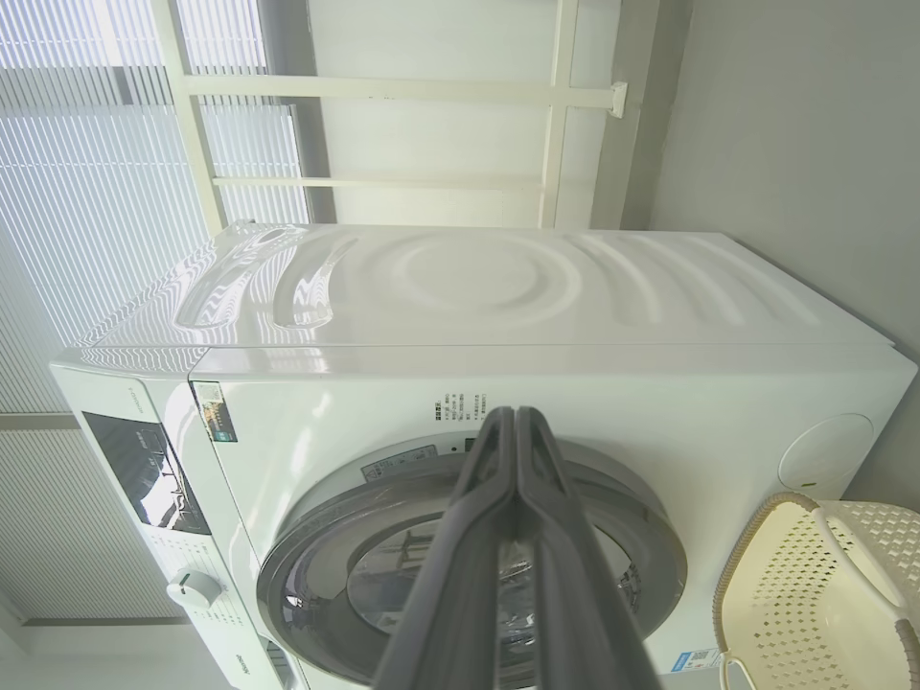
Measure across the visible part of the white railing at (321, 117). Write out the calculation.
Real size ≈ 85.4 cm
Edge pixels: (177, 117), (566, 117)
Size in pixels = 566 − 177 = 389 px
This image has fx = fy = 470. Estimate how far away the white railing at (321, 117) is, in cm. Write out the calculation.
Depth = focal length × real size ÷ size in pixels = 470 × 85.4 ÷ 389 = 103.2 cm
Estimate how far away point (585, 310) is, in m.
0.52
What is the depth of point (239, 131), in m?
1.14
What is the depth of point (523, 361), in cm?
43.2
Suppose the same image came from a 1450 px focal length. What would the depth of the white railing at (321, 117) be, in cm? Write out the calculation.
Depth = focal length × real size ÷ size in pixels = 1450 × 85.4 ÷ 389 = 318.3 cm
